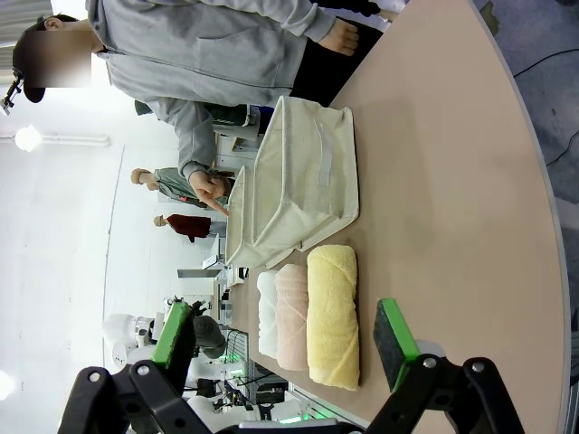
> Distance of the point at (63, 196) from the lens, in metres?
4.81 m
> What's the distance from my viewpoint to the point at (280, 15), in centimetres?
55 cm
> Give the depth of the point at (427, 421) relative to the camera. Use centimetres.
31 cm
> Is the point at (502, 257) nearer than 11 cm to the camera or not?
no
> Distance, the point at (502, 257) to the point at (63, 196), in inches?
244 in
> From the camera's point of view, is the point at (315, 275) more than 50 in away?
no
